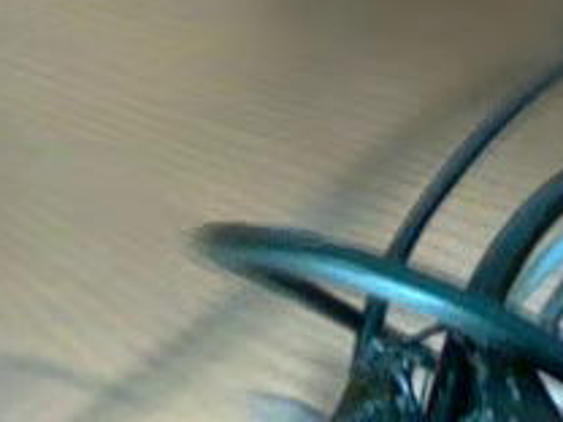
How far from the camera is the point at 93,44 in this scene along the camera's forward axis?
37.2 cm

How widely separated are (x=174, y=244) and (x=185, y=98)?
2.09 inches

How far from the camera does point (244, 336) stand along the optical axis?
299 mm

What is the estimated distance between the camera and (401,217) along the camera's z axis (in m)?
0.258

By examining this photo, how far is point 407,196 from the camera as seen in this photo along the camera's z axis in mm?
257

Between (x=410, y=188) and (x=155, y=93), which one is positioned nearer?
(x=410, y=188)

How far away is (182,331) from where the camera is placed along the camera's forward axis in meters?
0.319

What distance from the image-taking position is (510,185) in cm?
23.4

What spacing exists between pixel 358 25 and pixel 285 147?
0.155ft

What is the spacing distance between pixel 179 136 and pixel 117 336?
0.255 feet

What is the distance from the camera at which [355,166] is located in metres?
0.272

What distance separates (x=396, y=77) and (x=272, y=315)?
0.285 feet

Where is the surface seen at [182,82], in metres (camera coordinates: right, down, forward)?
(-0.035, -0.048, 0.331)

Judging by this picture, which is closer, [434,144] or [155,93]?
[434,144]

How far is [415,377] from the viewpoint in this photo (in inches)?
3.55

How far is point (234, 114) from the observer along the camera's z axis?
0.311 meters

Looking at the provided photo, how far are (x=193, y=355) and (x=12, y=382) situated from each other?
0.109 metres

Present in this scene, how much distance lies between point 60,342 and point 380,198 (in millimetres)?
164

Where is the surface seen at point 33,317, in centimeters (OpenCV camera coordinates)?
(-9.8, 4.2, 38.1)

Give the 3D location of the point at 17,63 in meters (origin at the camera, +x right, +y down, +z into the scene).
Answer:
(-0.117, -0.067, 0.410)
